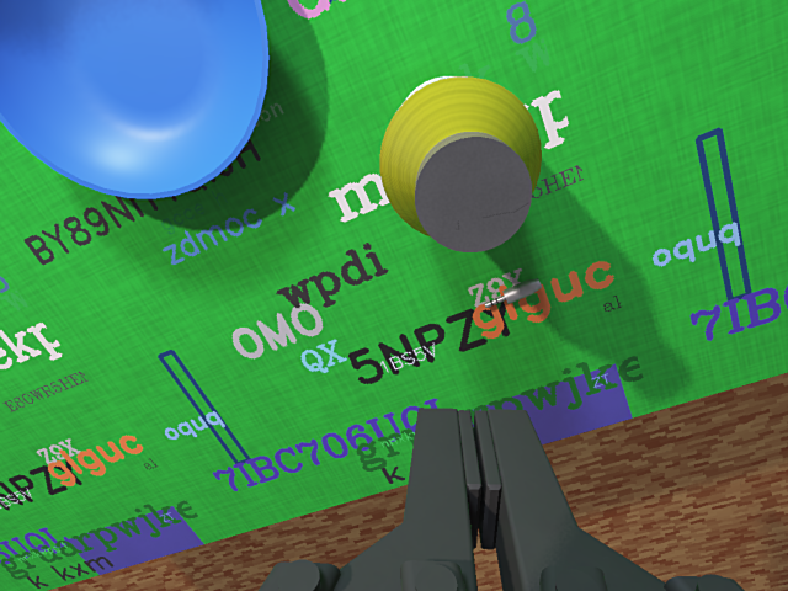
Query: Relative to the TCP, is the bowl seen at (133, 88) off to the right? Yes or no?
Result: No.
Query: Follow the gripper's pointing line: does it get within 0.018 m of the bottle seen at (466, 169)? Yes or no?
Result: No.
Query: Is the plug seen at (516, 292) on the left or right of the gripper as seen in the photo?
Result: right
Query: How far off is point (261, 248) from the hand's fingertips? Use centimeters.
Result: 25.3
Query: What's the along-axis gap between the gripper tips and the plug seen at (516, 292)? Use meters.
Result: 0.213
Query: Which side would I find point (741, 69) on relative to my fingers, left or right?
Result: right
